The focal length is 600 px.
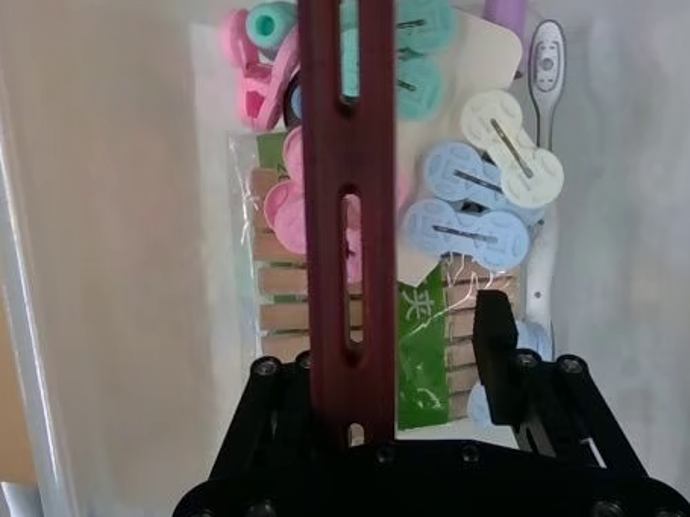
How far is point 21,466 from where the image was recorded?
529mm

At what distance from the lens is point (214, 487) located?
0.12 meters

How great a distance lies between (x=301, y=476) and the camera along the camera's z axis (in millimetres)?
121

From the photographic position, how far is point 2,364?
0.50 meters

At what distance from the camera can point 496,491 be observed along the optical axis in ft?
0.38

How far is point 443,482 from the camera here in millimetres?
118

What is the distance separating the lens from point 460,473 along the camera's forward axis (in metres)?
0.12
